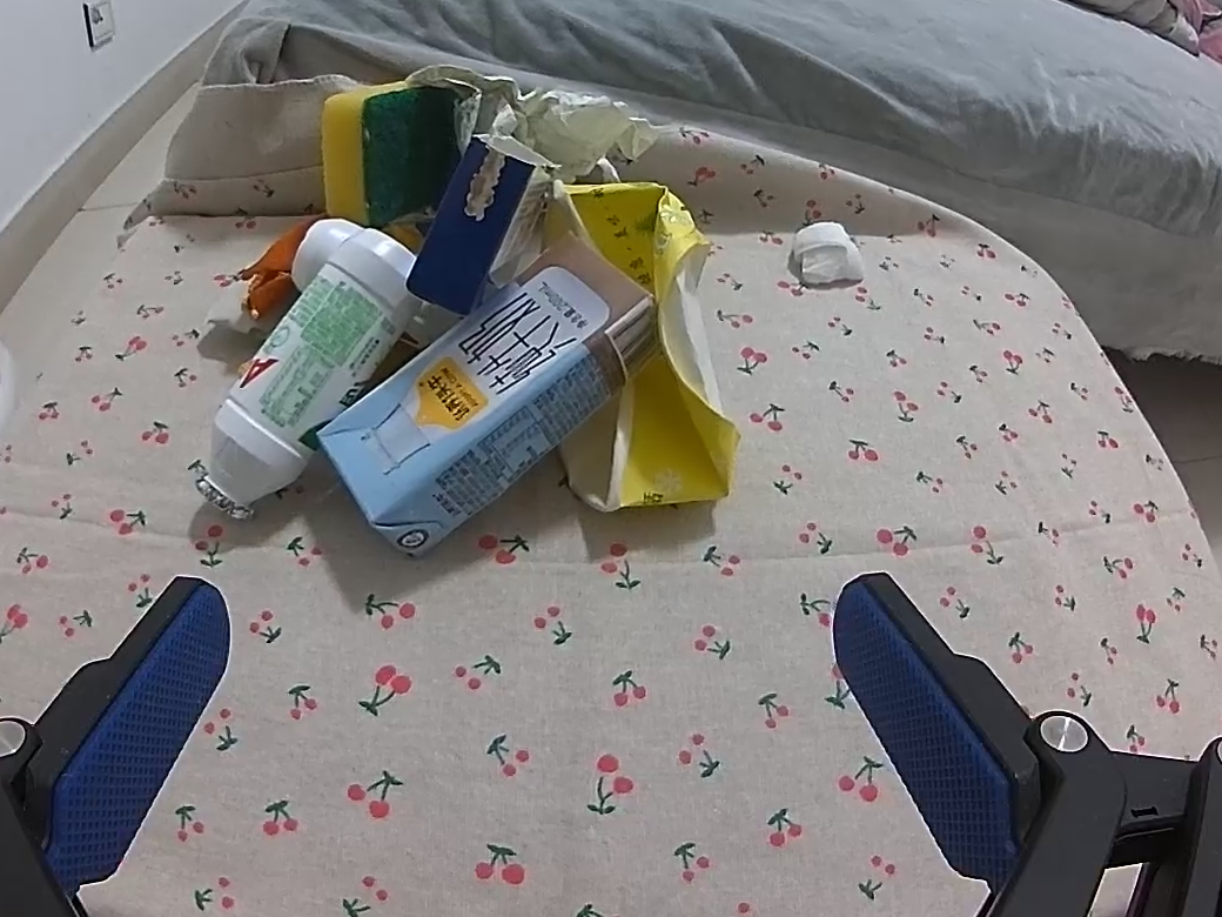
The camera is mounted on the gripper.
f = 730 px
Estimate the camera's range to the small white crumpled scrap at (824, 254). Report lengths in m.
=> ~0.362 m
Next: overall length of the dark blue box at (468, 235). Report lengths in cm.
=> ~6.1 cm
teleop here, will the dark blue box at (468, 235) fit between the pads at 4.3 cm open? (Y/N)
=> Y
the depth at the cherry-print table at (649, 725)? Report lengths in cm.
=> ~20.6 cm
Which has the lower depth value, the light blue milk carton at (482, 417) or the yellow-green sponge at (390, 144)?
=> the light blue milk carton
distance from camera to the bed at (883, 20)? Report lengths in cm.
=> ~47.7 cm
